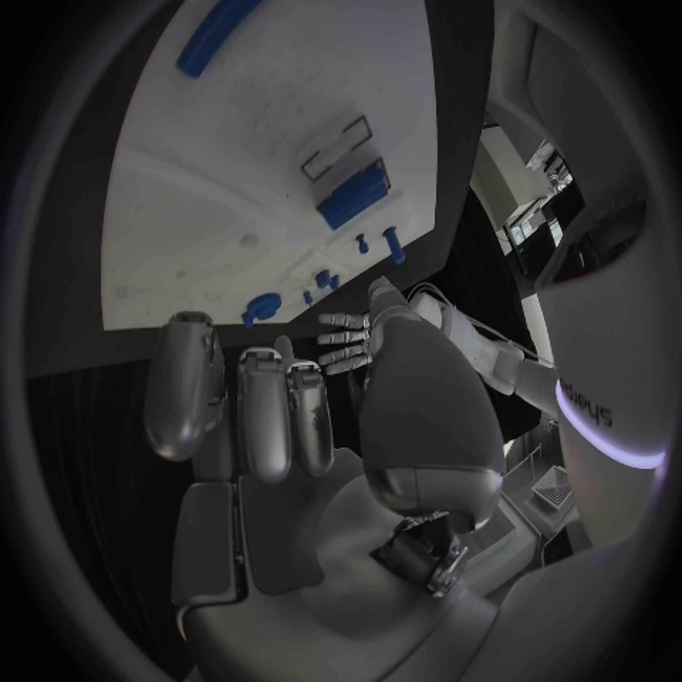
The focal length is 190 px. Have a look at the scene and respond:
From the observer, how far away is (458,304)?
3.941ft

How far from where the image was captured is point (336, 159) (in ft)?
0.400

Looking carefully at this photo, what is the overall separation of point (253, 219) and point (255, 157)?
44 mm

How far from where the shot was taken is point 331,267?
0.991 feet

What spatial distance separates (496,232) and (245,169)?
5.494 feet

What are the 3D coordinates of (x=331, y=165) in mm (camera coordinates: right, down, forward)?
(-4, -109, 125)

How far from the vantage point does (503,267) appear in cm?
103.3

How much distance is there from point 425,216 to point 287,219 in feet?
0.729

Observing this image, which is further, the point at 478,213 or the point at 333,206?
the point at 478,213

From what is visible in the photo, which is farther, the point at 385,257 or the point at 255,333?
the point at 255,333

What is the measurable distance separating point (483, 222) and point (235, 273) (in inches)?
62.96

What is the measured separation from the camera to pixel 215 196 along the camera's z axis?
0.105 meters

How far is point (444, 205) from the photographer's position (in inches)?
10.03

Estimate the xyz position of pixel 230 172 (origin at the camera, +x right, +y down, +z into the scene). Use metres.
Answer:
(-0.076, -0.097, 0.105)

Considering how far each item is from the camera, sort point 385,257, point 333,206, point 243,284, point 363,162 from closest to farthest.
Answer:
1. point 363,162
2. point 333,206
3. point 243,284
4. point 385,257

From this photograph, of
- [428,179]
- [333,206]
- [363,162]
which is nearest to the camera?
[363,162]

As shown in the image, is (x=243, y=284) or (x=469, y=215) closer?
(x=243, y=284)

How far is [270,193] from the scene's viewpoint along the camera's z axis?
0.461 ft

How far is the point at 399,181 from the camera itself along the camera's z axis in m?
0.177

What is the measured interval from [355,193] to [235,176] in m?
0.096

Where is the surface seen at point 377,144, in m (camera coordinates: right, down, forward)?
(0.035, -0.135, 0.129)

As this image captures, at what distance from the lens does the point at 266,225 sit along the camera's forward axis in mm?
153

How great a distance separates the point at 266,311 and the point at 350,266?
0.158 meters
